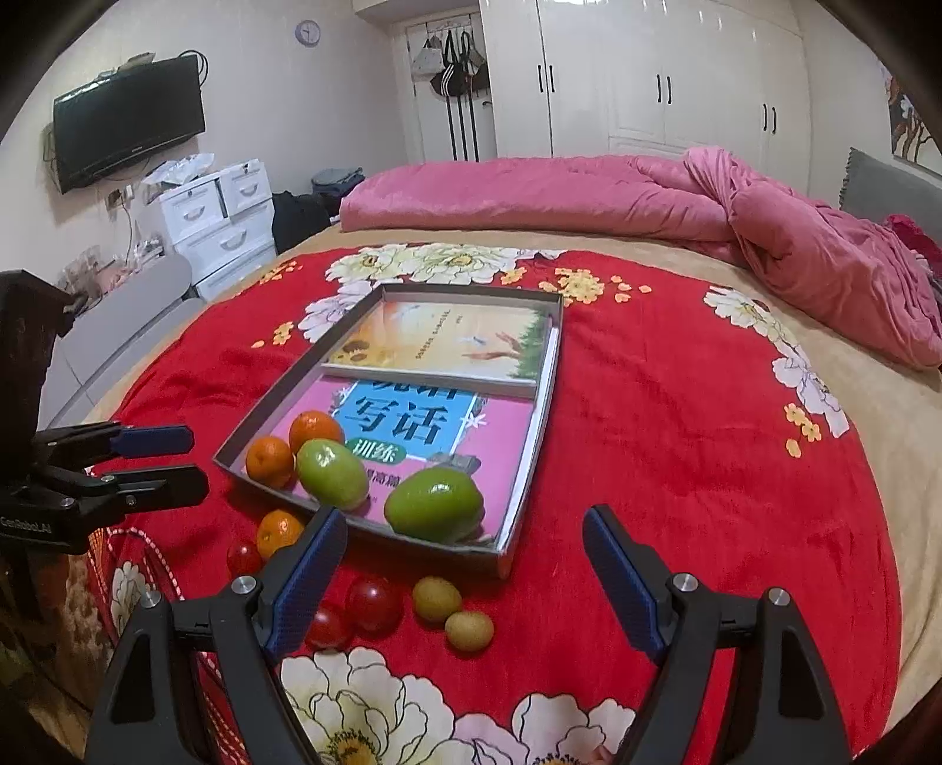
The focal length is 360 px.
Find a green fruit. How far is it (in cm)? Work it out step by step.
Position in the image: (436, 505)
Opposite edges: (388, 496), (483, 511)
Span in pixels = √((483 - 388)² + (511 - 496)²) = 96 px
Actual span ≈ 5.2 cm
Distance from the camera = focal length · actual span / span in pixels = 360 · 5.2 / 96 = 19.5 cm
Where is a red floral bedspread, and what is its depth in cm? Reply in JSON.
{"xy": [692, 415], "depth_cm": 25.0}
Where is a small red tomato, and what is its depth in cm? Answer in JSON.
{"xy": [374, 604], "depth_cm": 16.6}
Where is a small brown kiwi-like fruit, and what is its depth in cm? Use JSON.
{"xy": [436, 598], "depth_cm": 16.8}
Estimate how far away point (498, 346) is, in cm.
33.8
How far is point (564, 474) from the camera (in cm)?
23.1
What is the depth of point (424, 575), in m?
0.191
